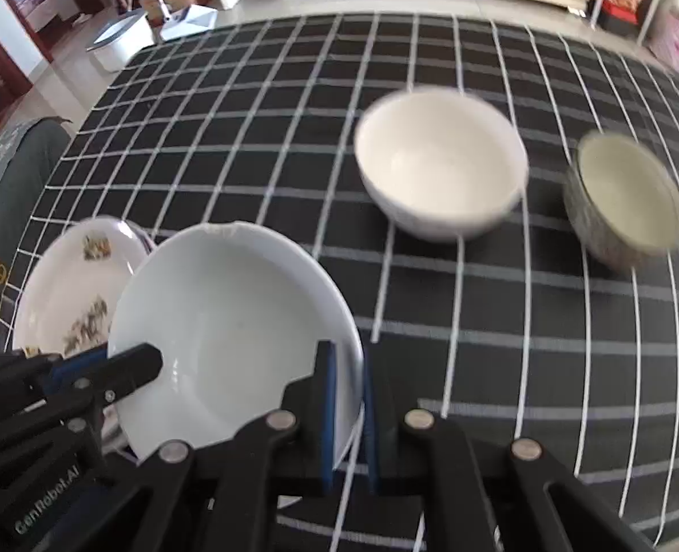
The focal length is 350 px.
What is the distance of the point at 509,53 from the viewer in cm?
28.9

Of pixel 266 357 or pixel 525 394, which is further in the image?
pixel 525 394

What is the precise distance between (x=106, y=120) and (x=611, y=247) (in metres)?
0.53

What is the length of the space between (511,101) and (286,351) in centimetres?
28.8

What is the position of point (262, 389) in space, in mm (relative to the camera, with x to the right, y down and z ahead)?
(-32, 48, 139)

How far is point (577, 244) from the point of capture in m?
0.21

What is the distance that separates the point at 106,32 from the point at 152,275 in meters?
1.72

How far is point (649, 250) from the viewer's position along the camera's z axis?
0.14 meters

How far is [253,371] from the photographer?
141 mm

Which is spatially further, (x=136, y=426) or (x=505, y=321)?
(x=505, y=321)

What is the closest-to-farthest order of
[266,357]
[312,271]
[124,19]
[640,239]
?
[312,271] < [266,357] < [640,239] < [124,19]

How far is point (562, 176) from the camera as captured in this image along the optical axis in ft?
0.75

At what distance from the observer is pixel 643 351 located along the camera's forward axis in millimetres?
172

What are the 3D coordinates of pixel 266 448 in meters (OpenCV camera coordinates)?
(-0.016, 0.037, 0.068)

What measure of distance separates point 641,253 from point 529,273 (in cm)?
7.9

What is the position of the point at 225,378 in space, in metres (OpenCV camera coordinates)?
(-0.050, 0.045, 0.144)

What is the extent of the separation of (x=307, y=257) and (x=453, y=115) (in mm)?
163

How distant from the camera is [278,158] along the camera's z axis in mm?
268

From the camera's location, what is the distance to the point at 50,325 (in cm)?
21.9

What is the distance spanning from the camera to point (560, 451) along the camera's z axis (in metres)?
0.16

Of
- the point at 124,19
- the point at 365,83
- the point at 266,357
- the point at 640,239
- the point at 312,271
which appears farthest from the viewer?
the point at 124,19

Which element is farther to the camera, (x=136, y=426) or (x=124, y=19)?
(x=124, y=19)

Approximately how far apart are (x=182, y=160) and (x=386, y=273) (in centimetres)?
21.2
